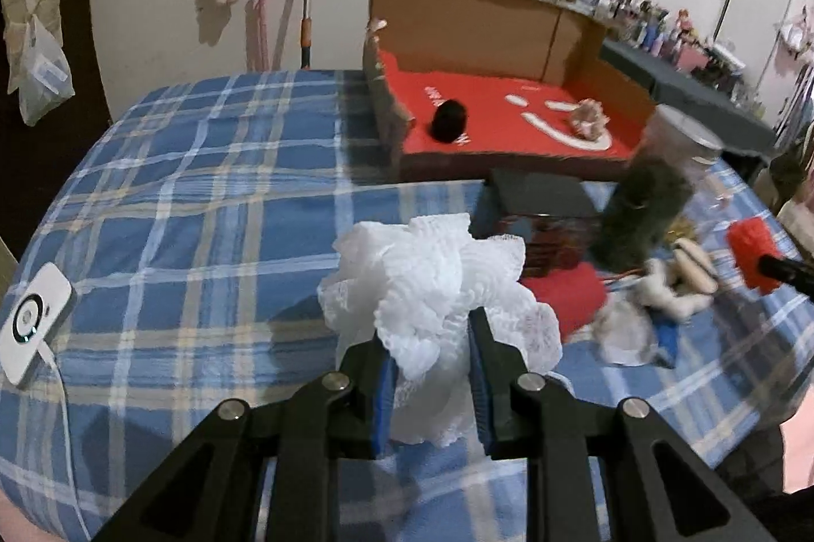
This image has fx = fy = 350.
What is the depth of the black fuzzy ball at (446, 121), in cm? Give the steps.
Actual span ~ 3.4 cm
Endpoints: (433, 115), (465, 129)
Span in pixels = sqrt((465 - 433)**2 + (129 - 115)**2) = 35 px
Distance from the camera = focal length * actual span / span in pixels = 350 * 3.4 / 35 = 34.0 cm
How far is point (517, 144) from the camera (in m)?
0.356
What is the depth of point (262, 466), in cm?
5.8
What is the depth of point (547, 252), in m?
0.205
